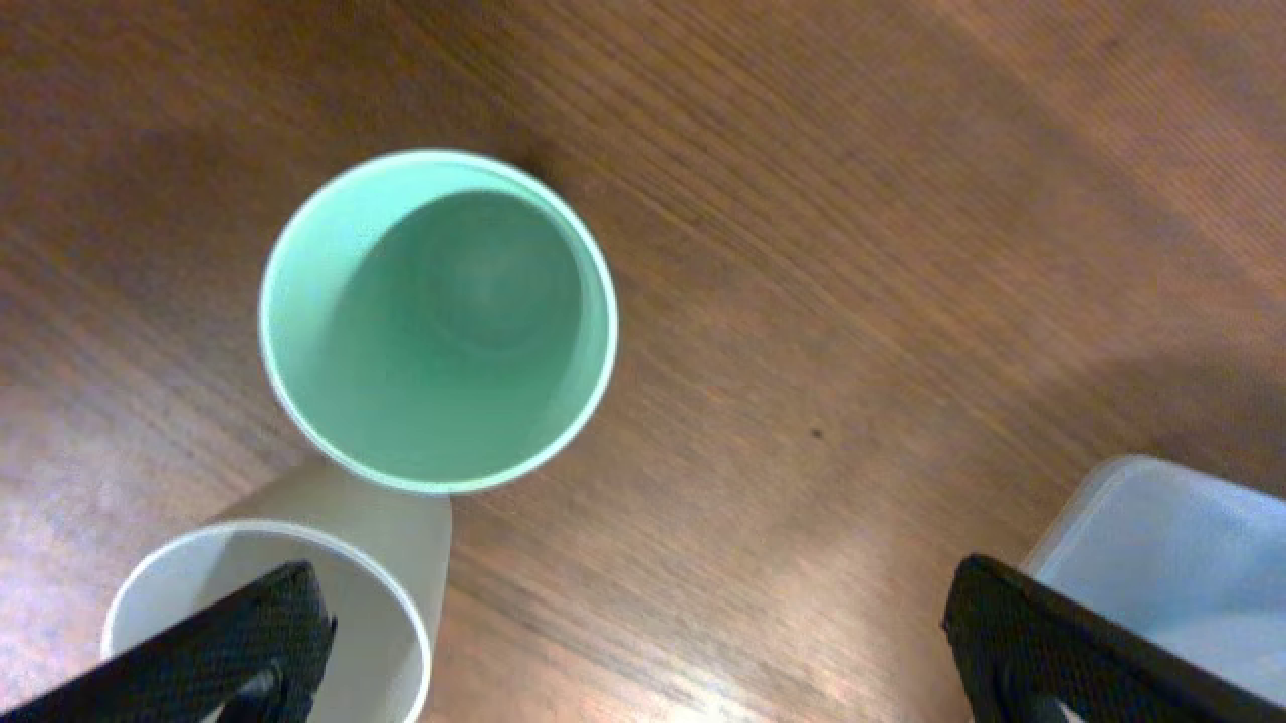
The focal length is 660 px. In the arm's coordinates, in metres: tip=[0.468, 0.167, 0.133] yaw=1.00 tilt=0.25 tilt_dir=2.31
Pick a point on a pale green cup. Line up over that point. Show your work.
Pale green cup: at (439, 300)
Where the gripper would land: (617, 371)
Error right in the picture ≈ -0.062 m
Error up in the picture ≈ 0.026 m
Picture right, in the arm's axes = (cos(yaw), sin(yaw)) = (cos(1.00), sin(1.00)) = (0.540, 0.841)
Picture up, in the arm's axes = (-sin(yaw), cos(yaw)) = (-0.841, 0.540)
Move = error right × picture right + error up × picture up = -0.062 × (0.540, 0.841) + 0.026 × (-0.841, 0.540) = (-0.055, -0.038) m
New position = tip + move = (0.468, 0.167) + (-0.055, -0.038) = (0.413, 0.129) m
Distance to move = √((-0.055)² + (-0.038)²) = 0.067 m
Lined up already (within 0.02 m)? 0.067 ≥ 0.02, so no
